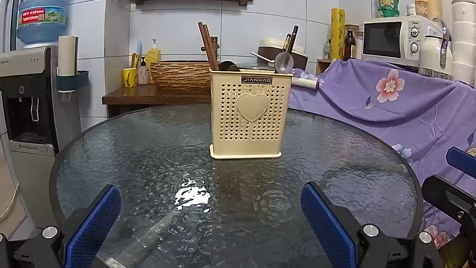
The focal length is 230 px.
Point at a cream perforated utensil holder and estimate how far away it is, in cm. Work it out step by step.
Location: (250, 119)
Opposite edges: (211, 114), (286, 114)
Span in pixels = 286 − 211 = 75 px
Physical span ≈ 13.2 cm
Depth = focal length × physical span ÷ span in pixels = 230 × 13.2 ÷ 75 = 40.5 cm
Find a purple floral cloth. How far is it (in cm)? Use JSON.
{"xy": [395, 101], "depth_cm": 69.1}
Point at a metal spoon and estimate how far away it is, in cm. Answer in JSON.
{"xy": [284, 63], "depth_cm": 39.8}
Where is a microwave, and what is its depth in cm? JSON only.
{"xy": [395, 39], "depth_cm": 77.4}
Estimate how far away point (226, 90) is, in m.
0.363
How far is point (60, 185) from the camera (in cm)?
27.8
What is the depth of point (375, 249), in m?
0.052
